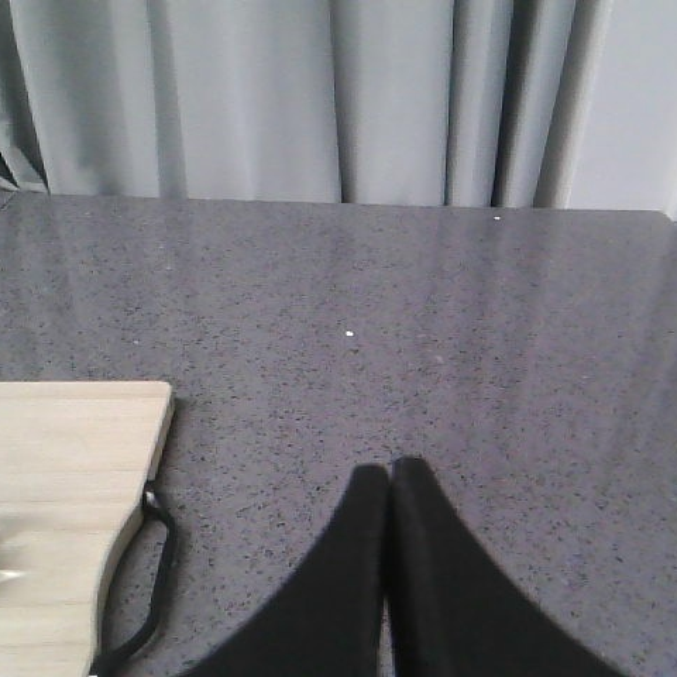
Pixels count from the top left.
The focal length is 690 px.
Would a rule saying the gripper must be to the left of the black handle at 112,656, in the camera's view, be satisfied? no
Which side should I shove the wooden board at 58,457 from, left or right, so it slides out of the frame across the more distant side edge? left
